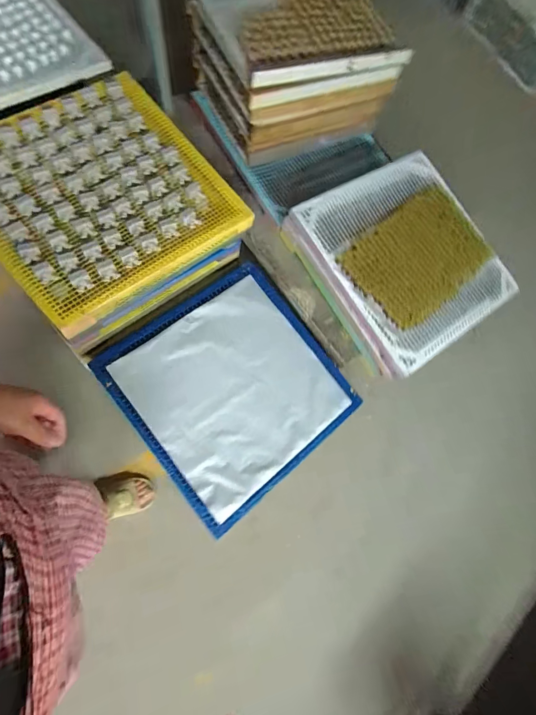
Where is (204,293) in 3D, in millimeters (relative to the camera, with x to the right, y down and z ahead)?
(-210, -211, 1119)

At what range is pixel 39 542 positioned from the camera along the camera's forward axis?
0.30 m

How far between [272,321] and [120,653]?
119.1 cm

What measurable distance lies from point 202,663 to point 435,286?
1421mm

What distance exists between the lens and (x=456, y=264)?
1.15 metres

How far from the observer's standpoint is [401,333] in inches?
41.02

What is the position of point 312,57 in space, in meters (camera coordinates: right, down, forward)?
(0.136, -0.916, 1.038)

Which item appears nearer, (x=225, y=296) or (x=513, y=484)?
(x=225, y=296)

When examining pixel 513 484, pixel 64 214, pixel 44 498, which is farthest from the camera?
pixel 513 484

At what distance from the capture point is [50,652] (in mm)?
271

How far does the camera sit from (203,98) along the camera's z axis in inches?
48.85

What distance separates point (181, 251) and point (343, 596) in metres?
1.43

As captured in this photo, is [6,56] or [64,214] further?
[6,56]

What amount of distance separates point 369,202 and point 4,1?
1.29 metres

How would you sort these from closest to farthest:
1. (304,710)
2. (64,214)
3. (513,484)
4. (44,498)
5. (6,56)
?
(44,498) → (64,214) → (6,56) → (304,710) → (513,484)

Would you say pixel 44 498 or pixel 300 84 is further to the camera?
pixel 300 84

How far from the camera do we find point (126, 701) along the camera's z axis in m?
1.04

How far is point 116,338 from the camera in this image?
1044mm

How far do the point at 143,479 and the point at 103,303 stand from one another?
1.869ft

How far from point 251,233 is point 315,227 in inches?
9.91

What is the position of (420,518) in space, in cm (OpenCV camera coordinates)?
(65.4, 69.3, 146.4)

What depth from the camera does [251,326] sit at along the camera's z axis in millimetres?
1106

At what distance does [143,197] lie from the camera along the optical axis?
957 millimetres
